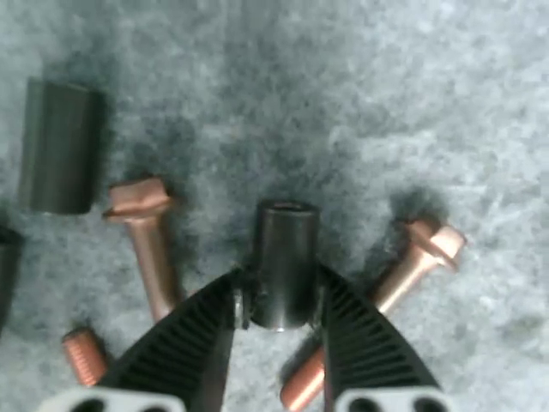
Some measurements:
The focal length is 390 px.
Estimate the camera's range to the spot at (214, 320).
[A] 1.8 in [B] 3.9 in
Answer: [B] 3.9 in
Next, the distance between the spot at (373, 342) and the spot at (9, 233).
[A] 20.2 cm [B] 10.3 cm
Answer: [B] 10.3 cm
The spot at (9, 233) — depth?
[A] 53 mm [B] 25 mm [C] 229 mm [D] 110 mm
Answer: [D] 110 mm
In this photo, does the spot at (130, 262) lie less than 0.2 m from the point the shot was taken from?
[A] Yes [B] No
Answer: [A] Yes
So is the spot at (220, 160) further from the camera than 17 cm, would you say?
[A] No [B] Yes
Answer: [A] No
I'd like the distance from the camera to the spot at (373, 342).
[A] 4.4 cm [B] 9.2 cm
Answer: [B] 9.2 cm
